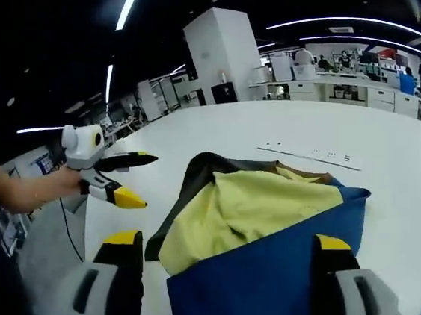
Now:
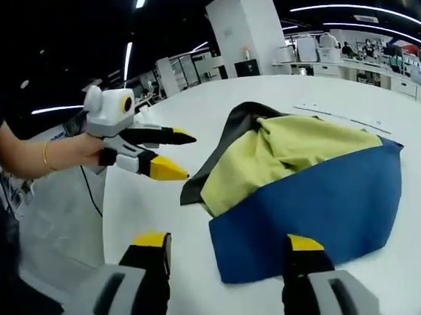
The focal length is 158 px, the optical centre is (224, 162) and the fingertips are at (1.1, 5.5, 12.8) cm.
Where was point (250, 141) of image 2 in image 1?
[205, 199]
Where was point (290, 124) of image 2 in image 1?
[243, 181]
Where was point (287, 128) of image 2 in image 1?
[239, 187]
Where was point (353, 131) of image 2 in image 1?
[311, 185]
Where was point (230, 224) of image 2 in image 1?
[184, 285]
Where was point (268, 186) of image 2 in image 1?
[209, 259]
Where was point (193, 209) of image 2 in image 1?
[154, 266]
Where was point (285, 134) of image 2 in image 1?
[235, 194]
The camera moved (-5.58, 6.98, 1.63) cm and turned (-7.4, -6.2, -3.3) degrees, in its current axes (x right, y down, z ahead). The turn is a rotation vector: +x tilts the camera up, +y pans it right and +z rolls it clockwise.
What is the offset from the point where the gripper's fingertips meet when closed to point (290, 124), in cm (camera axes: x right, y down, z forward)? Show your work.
Match in image 1: (243, 181)
Lens distortion: too large to triangulate
Depth ≈ 25.7 cm
Right of the camera ≈ 11.7 cm
Down from the camera ≈ -6.7 cm
From the fingertips = (right, down, depth) - fingertips = (11.7, -6.7, 25.7) - (1.1, 5.5, 12.8) = (10.6, -12.2, 12.9) cm
If I closed now, would that point be between the fingertips? no
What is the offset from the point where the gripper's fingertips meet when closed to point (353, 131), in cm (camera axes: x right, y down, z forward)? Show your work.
Match in image 1: (311, 185)
Lens distortion: too large to triangulate
Depth ≈ 18.9 cm
Right of the camera ≈ 20.9 cm
Down from the camera ≈ -5.1 cm
From the fingertips = (right, down, depth) - fingertips = (20.9, -5.1, 18.9) - (1.1, 5.5, 12.8) = (19.8, -10.6, 6.1) cm
If I closed now, would that point be between the fingertips? no
